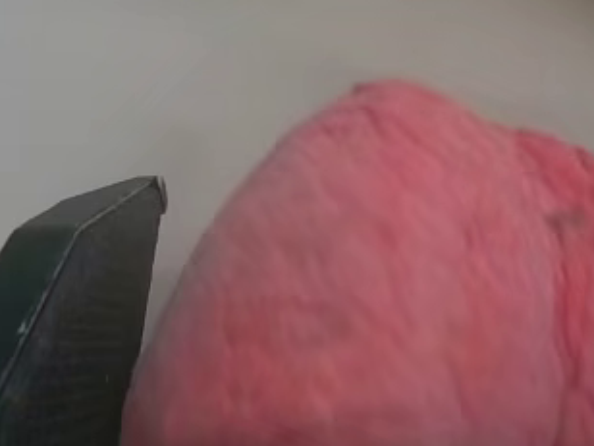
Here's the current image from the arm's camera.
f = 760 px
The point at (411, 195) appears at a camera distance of 0.073 m.
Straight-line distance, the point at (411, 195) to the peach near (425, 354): 0.016 m.
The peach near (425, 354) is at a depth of 0.065 m.
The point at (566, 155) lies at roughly 0.091 m from the camera.
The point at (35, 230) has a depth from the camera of 0.073 m.
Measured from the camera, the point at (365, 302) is 0.067 m away.
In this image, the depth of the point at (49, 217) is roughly 0.077 m.
